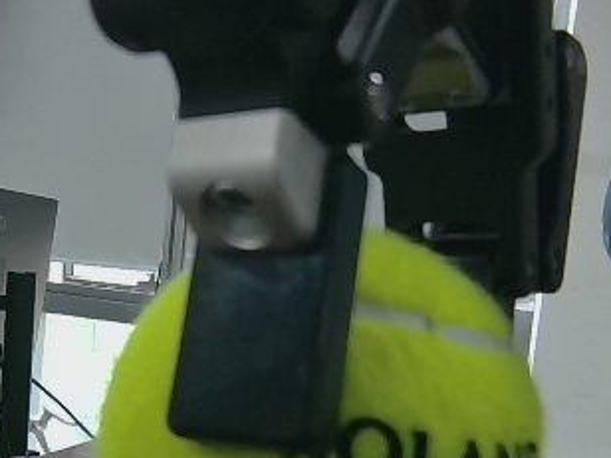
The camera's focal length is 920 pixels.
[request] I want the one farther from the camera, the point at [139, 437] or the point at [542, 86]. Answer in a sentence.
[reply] Seen from the camera, of the point at [139, 437] and the point at [542, 86] the further one is the point at [542, 86].
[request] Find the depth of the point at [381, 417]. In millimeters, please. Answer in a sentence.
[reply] From the viewpoint of this photo, the point at [381, 417] is 129 millimeters away.
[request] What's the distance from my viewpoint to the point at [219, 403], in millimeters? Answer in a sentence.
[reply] From where the picture was taken, the point at [219, 403] is about 123 millimeters away.
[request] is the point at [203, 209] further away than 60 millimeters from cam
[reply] yes
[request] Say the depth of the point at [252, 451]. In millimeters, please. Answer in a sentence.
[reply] Relative to the camera, the point at [252, 451] sits at a depth of 127 millimeters.
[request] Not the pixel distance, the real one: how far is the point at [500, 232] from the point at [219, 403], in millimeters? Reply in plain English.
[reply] Straight-line distance, the point at [500, 232] to the point at [219, 403]: 107 millimeters.
